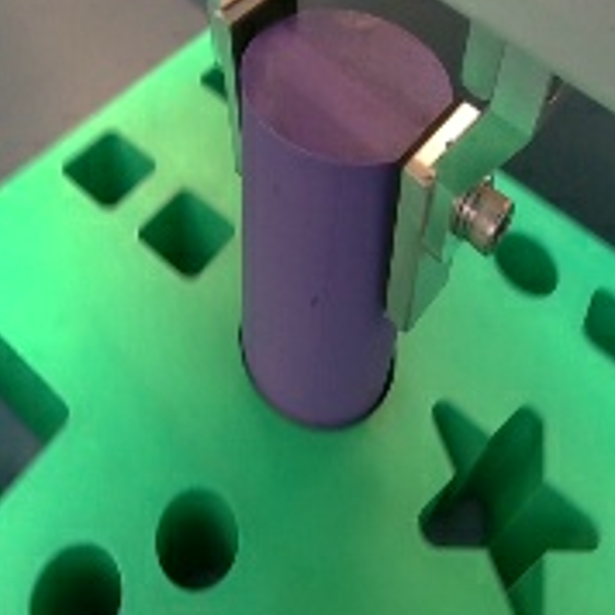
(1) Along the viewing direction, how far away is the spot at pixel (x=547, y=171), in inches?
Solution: 11.7 in
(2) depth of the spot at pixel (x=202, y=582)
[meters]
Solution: 0.182 m
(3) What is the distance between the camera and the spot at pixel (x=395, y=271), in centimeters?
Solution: 12.7 cm
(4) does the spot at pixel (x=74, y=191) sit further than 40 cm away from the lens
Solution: no
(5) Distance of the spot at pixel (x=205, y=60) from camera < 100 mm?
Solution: no
